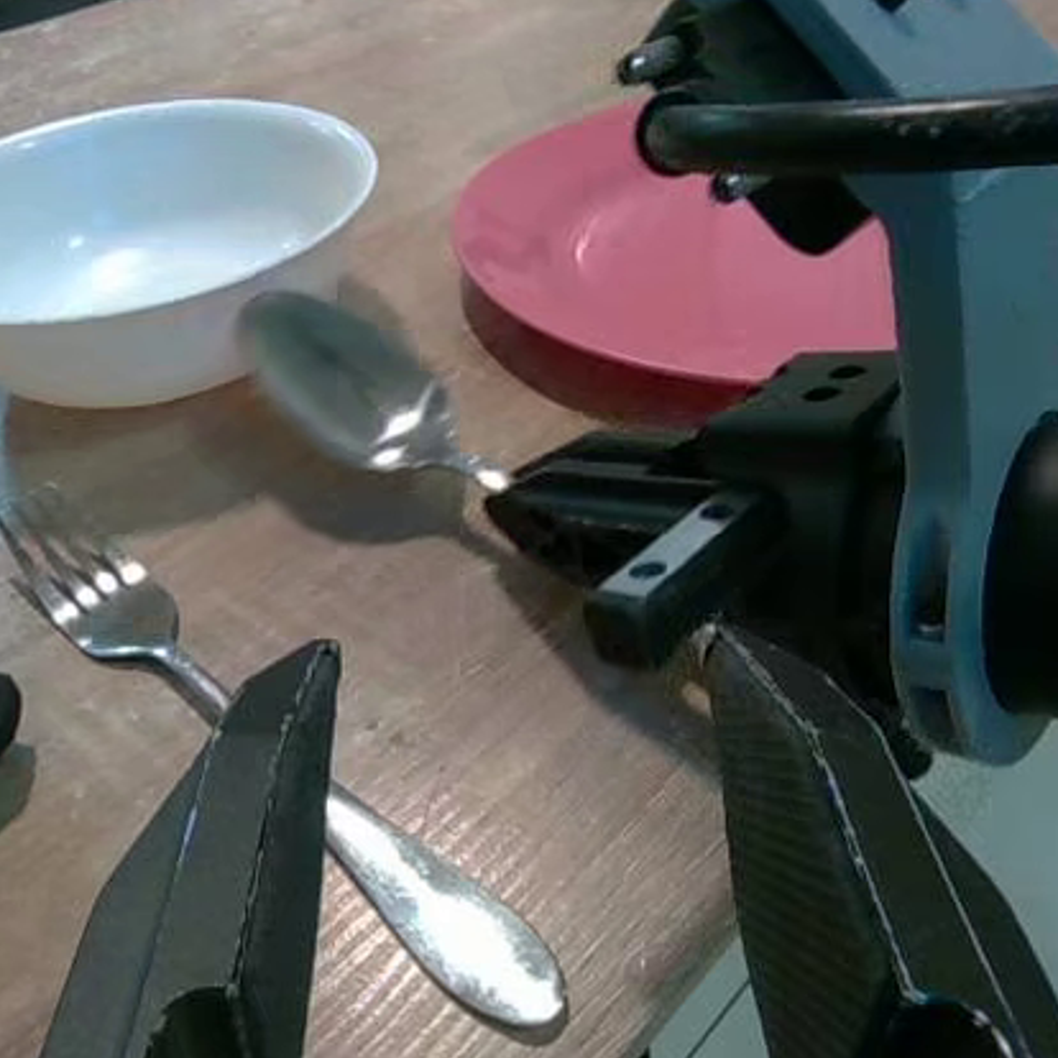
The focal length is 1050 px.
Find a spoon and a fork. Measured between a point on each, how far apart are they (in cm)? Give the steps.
Spoon: at (330, 369), depth ≈ 28.5 cm
Fork: at (80, 583), depth ≈ 27.3 cm
Difference across the image ≈ 8.7 cm
Depth difference = 28.5 − 27.3 = 1.2 cm
Total distance = √(difference across the image² + depth difference²) = √(8.7² + 1.2²) = 8.8 cm
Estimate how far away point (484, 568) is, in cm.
26.6
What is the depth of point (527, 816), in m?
0.214
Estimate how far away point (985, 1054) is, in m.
0.063
